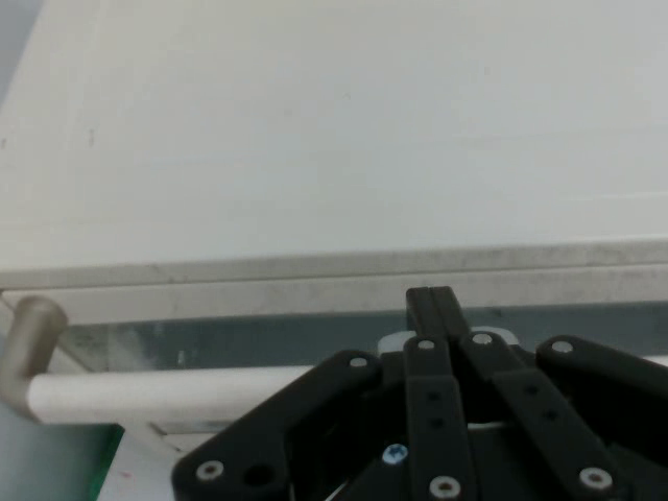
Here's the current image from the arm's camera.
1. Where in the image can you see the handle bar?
column 188, row 391
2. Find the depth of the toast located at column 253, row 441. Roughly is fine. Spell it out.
Not in this picture.
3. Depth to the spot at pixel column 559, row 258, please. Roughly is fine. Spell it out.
Two hundred thirty-eight millimetres.
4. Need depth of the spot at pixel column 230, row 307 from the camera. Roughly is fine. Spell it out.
Two hundred sixty-six millimetres.
